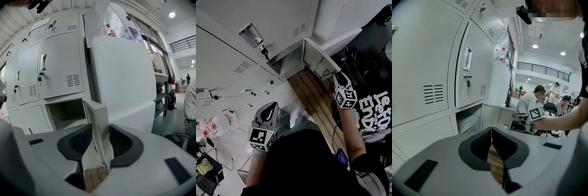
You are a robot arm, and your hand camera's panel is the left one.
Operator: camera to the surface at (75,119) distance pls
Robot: about 49.8 centimetres
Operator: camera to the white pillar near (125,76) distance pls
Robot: about 30.4 centimetres
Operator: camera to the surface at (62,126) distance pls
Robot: about 39.1 centimetres
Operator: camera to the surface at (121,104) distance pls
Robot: about 32.0 centimetres
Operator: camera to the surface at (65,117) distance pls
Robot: about 53.6 centimetres
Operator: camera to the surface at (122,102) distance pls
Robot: about 31.9 centimetres
